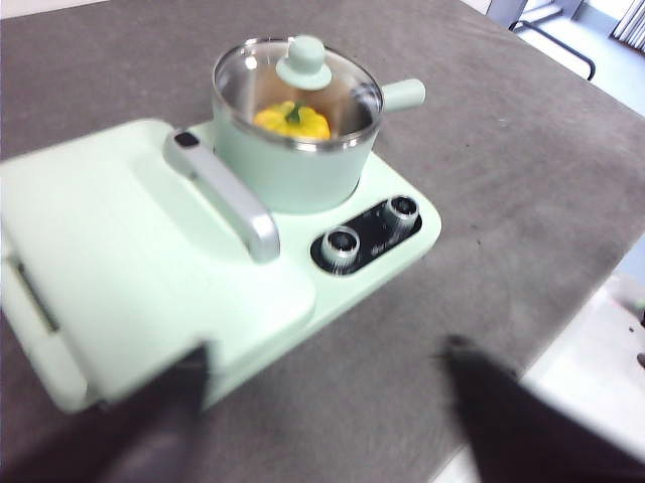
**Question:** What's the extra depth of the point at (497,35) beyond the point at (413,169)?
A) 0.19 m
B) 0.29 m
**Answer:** B

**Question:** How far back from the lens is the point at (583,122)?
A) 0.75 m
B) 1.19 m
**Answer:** A

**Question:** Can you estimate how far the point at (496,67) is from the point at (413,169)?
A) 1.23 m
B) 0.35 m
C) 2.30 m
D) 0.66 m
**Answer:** B

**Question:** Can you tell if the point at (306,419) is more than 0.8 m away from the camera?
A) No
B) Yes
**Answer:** A

